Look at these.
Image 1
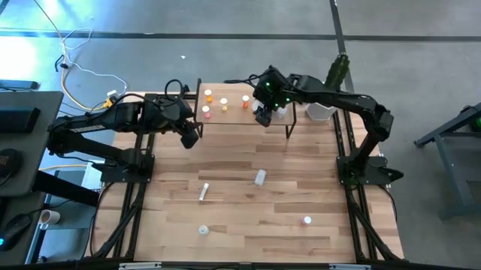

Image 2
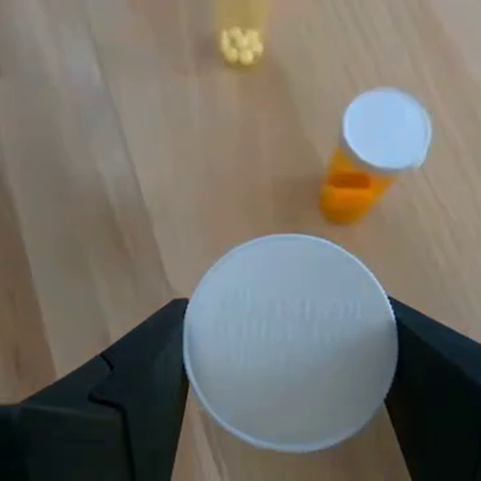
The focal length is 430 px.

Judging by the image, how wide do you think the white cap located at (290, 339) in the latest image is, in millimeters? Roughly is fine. 44 millimeters
